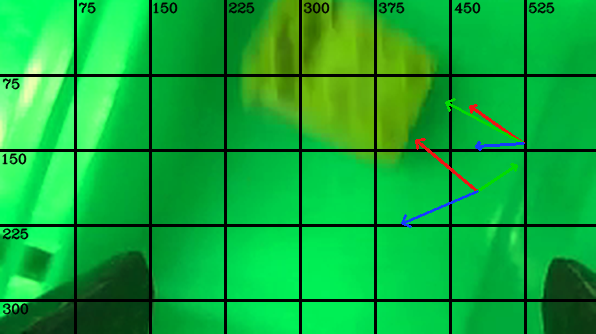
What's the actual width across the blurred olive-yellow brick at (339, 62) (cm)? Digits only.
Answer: 4.9
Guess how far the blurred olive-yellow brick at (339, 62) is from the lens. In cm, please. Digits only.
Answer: 22.8
